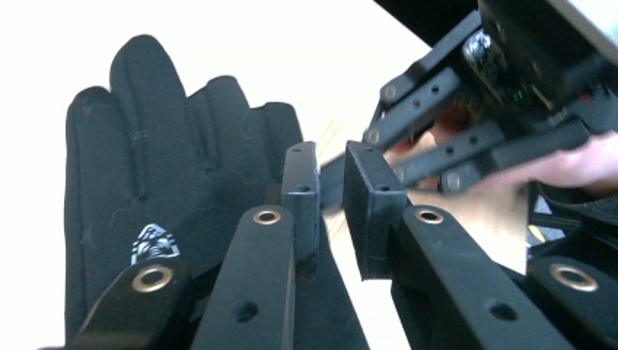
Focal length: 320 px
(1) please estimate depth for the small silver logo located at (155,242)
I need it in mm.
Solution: 130 millimeters
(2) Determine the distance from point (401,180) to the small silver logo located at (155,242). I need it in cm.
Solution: 10.6 centimeters
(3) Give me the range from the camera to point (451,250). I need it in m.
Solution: 0.062 meters
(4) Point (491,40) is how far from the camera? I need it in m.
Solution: 0.134 meters
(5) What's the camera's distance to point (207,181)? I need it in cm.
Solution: 15.9 centimeters
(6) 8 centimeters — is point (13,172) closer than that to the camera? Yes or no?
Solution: no
